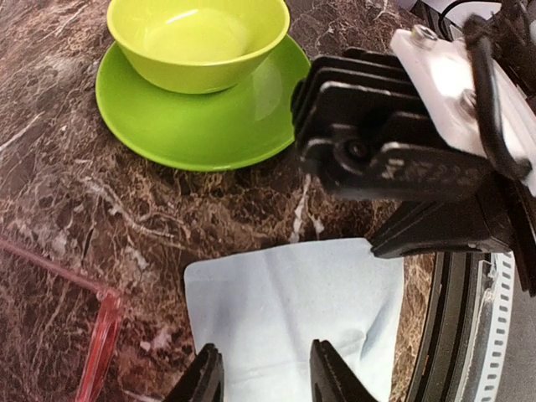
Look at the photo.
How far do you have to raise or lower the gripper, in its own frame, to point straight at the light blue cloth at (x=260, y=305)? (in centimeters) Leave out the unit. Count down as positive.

2.7

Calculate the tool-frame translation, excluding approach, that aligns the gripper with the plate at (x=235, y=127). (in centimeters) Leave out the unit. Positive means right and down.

-1.9, -5.8

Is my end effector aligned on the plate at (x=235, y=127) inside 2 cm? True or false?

false

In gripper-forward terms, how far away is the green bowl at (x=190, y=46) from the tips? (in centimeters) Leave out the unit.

14.8

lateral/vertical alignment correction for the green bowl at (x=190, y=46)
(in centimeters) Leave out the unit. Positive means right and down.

-5.4, -11.5

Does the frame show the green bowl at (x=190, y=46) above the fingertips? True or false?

true

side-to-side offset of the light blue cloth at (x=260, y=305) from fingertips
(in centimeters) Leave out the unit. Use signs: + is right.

-0.3

